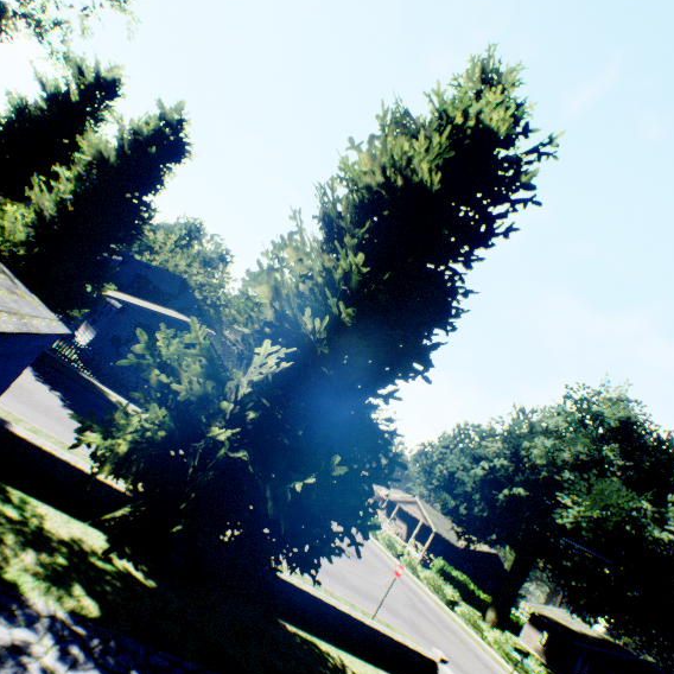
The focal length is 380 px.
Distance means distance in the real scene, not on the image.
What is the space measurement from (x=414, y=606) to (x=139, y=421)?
73.1 feet

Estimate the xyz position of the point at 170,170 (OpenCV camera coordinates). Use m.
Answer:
(-10.80, -10.73, 24.31)

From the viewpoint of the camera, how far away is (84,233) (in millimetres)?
21450

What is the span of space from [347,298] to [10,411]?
395 inches

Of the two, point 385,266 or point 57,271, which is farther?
point 57,271

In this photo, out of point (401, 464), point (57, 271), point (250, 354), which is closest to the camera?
point (250, 354)

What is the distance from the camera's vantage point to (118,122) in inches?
869

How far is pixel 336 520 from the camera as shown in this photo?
8.53m

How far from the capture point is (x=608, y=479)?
959 inches

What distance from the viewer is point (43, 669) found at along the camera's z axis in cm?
451

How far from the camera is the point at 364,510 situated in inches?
290

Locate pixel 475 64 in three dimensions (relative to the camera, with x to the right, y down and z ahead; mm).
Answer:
(3840, -7624, 11062)

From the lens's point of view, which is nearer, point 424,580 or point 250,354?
point 250,354

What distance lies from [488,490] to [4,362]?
3293 cm

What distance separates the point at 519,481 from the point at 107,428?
31.4 meters

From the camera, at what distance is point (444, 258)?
9311 millimetres

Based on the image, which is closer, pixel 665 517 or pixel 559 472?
pixel 665 517

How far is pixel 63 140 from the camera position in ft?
127

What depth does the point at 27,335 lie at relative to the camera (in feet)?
13.5

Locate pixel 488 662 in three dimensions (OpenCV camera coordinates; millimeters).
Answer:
(8681, 18818, 21815)

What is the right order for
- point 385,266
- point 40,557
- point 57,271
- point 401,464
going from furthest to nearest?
point 57,271
point 385,266
point 401,464
point 40,557

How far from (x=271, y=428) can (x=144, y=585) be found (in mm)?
3976

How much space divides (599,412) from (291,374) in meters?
34.6
